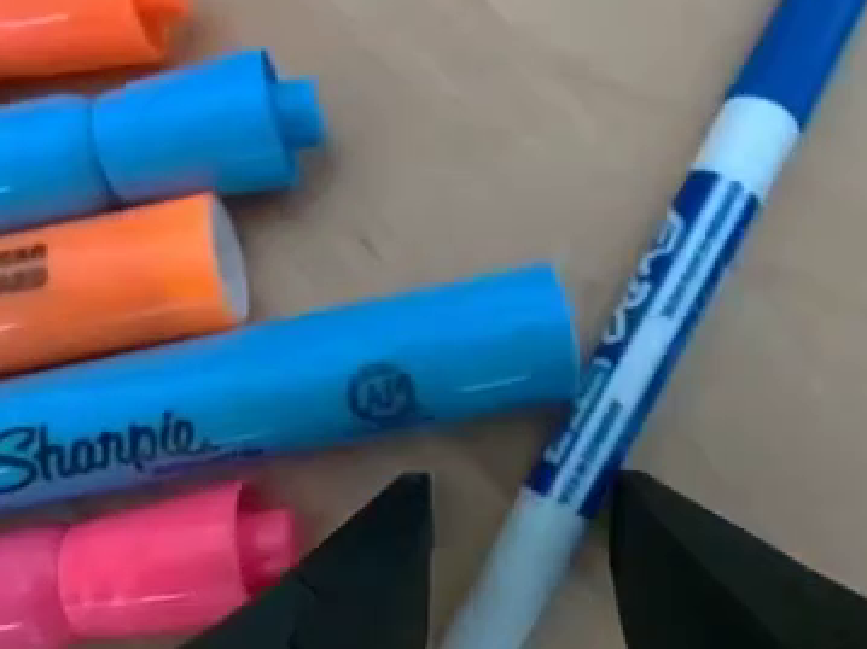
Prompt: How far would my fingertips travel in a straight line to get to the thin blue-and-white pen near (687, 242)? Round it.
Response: 4cm

